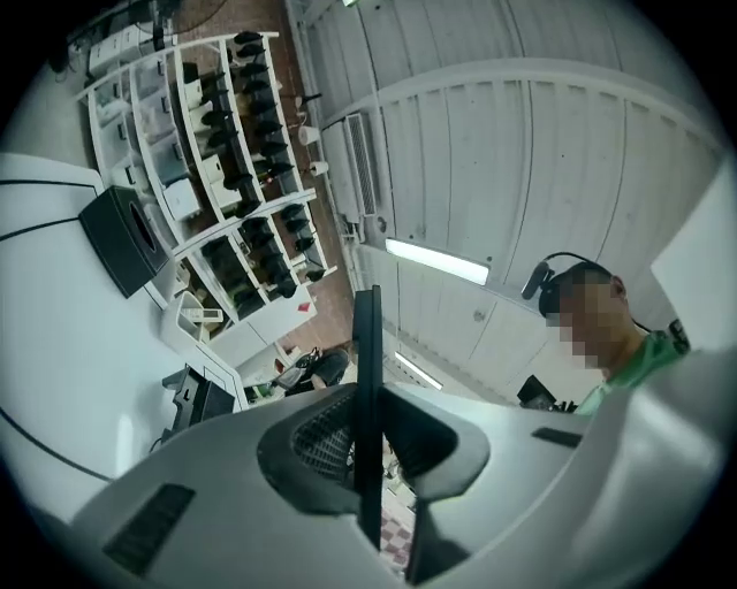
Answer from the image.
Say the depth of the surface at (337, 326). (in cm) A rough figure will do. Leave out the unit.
378
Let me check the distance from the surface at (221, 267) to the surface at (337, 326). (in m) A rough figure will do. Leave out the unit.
2.69
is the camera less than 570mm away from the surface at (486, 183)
no
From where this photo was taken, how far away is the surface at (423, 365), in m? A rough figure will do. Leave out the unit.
3.46
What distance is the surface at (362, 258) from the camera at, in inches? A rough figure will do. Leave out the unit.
133
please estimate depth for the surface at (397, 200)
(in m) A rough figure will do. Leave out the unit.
2.05
